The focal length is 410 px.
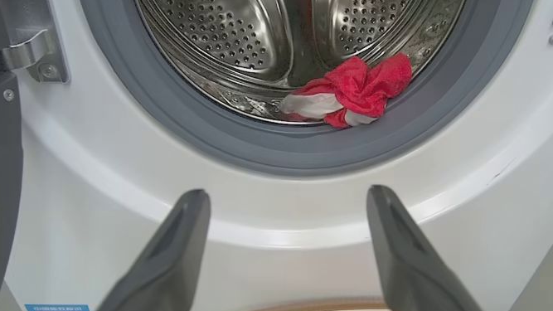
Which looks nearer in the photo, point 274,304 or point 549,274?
point 274,304

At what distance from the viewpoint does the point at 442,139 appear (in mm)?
371

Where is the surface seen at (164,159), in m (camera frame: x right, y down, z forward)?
(-0.100, 0.003, 0.370)

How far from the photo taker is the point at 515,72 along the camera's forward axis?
331mm

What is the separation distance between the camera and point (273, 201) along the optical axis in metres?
0.41

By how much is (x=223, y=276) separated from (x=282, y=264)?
0.06 m

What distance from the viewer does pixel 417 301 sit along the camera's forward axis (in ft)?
0.24

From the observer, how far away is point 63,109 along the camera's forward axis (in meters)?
0.33

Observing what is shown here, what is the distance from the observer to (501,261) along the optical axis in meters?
0.46

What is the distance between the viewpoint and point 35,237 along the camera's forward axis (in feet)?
1.32

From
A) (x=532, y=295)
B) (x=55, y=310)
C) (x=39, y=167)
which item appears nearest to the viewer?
(x=39, y=167)

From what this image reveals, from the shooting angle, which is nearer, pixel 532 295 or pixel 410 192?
pixel 410 192

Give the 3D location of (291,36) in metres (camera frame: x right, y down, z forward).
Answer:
(0.021, -0.188, 0.633)

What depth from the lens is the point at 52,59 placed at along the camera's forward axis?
305 mm

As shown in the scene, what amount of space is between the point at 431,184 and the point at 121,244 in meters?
0.31

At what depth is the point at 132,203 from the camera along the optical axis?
38.1 cm

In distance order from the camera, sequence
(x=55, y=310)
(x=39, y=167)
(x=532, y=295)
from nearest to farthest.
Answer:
(x=39, y=167), (x=55, y=310), (x=532, y=295)

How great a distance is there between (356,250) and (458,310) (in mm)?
374

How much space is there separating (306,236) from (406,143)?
0.14 m

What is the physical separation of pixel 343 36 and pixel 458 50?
0.961ft

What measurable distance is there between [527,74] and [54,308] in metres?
0.54

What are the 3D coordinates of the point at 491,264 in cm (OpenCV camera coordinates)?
(24.0, 12.3, 45.6)
